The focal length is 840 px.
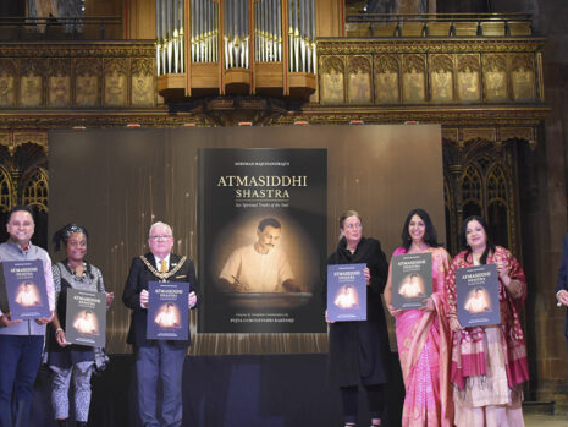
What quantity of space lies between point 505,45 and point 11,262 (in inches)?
285

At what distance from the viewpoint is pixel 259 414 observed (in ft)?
25.1

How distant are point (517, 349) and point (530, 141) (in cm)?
486

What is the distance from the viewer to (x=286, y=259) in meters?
7.82

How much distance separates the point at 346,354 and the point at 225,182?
6.63 ft

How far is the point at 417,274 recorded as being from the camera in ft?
22.1

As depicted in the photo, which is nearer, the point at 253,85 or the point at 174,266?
the point at 174,266

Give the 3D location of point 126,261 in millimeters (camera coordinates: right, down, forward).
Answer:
(-1485, 449, 7890)

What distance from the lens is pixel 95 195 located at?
26.2 ft

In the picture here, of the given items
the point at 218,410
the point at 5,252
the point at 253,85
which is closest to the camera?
the point at 5,252

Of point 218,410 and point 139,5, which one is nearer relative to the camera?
point 218,410

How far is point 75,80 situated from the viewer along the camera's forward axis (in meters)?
10.7

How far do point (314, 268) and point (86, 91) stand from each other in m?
4.51

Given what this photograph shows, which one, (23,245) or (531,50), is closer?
(23,245)

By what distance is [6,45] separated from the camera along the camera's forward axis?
10571 mm

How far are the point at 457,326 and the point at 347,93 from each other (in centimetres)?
488

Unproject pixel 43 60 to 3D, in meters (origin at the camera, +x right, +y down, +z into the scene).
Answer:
(-3.08, -1.96, 10.67)

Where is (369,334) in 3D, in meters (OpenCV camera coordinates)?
(0.70, 1.00, 6.99)

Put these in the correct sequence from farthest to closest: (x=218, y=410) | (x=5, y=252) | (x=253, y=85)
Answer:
(x=253, y=85), (x=218, y=410), (x=5, y=252)

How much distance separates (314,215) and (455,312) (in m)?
1.76

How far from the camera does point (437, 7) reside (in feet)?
46.8

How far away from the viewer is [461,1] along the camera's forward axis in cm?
1354

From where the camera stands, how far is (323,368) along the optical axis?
779cm
